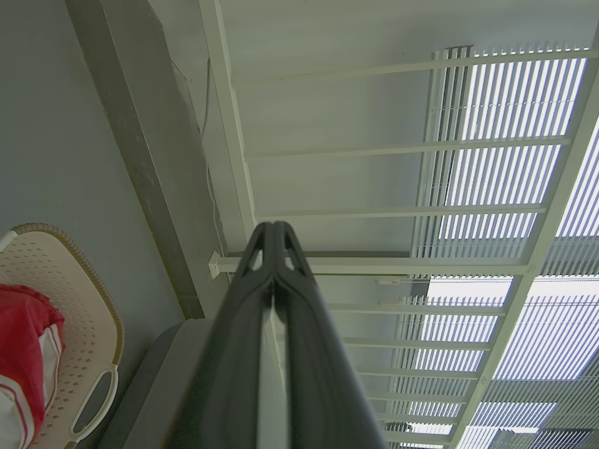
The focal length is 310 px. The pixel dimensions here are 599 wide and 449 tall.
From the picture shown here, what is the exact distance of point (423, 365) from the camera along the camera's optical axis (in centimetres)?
128.4

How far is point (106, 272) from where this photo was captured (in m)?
0.619

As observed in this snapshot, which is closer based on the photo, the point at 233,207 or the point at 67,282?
the point at 67,282

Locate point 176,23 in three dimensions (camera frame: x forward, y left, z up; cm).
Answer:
(73.8, 31.7, 52.6)

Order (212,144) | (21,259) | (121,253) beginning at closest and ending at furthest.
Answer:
(21,259) → (121,253) → (212,144)

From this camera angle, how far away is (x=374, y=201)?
112.2 cm

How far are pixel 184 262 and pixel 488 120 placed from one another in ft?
3.046

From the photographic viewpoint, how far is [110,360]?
17.89 inches

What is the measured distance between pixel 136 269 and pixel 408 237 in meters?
0.885

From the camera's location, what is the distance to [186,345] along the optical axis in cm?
69.6

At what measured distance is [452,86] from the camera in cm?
85.3

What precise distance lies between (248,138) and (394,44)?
50.8cm

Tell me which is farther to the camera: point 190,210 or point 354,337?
point 354,337

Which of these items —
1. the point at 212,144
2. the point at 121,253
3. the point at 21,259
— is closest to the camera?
the point at 21,259

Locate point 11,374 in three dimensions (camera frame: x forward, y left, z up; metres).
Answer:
(0.335, 0.360, -0.191)

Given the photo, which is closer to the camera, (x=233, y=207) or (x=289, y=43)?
(x=289, y=43)

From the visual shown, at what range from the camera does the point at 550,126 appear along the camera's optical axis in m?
0.857

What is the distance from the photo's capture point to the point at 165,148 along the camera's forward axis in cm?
74.9

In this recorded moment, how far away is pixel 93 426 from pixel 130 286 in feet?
1.203

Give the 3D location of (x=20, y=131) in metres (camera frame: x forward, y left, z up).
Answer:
(0.424, 0.445, 0.150)

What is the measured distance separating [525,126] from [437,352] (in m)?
0.839

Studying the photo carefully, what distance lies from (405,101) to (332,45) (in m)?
0.271

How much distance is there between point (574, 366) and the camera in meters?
1.347
